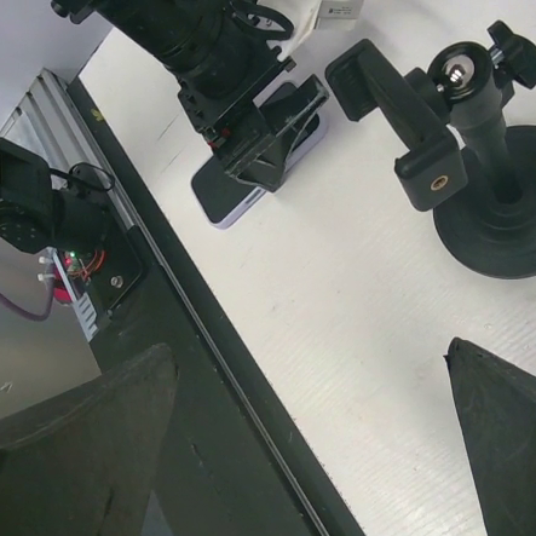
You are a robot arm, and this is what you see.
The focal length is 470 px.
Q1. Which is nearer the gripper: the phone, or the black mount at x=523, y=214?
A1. The black mount.

